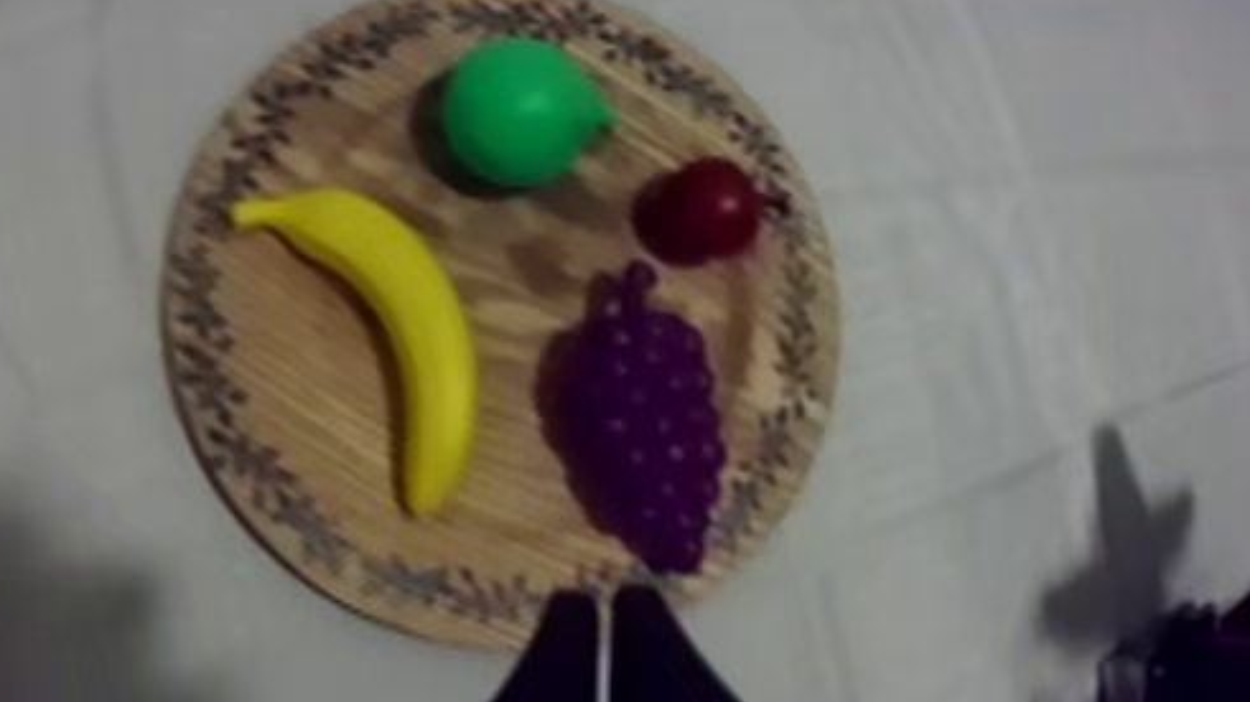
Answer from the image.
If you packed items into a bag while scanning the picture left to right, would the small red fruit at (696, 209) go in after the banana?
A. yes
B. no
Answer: A
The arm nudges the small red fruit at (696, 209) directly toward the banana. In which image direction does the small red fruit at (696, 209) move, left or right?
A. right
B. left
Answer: B
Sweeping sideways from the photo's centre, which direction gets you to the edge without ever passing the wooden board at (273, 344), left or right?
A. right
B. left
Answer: A
